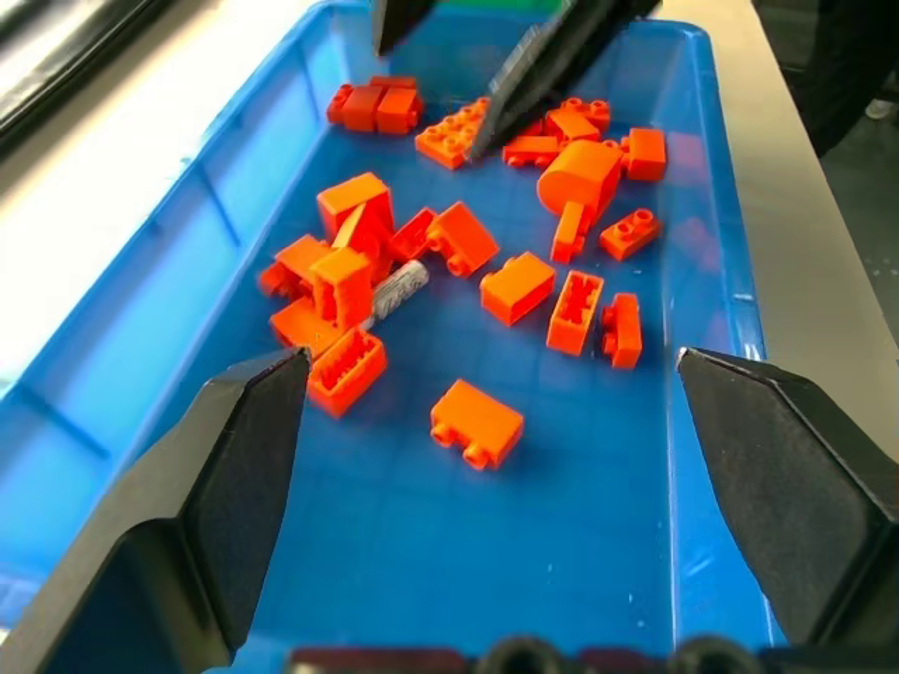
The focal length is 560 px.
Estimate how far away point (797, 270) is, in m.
0.268
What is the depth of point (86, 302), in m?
0.185
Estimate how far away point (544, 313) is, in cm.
24.7
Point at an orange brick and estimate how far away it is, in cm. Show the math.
Position in the image: (513, 291)
Opposite edges: (486, 309), (547, 265)
Size in pixels = √((547 - 486)² + (309 - 265)²) = 75 px
True size ≈ 3.3 cm
Distance from the camera = focal length × true size / size in pixels = 560 × 3.3 / 75 = 24.6 cm
